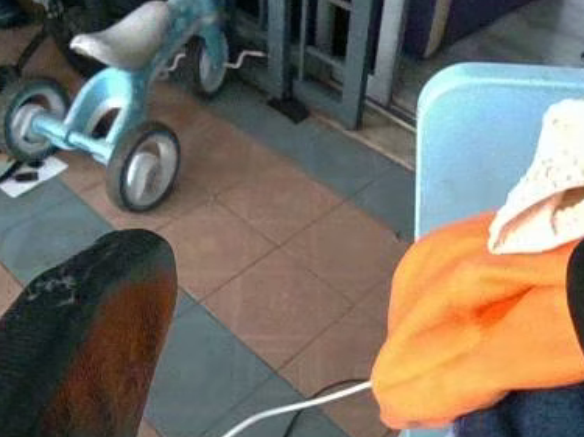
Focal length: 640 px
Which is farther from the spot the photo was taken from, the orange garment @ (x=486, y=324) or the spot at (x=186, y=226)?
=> The spot at (x=186, y=226)
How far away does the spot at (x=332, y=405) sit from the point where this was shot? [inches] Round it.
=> 37 inches
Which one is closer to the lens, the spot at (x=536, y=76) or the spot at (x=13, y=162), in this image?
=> The spot at (x=536, y=76)
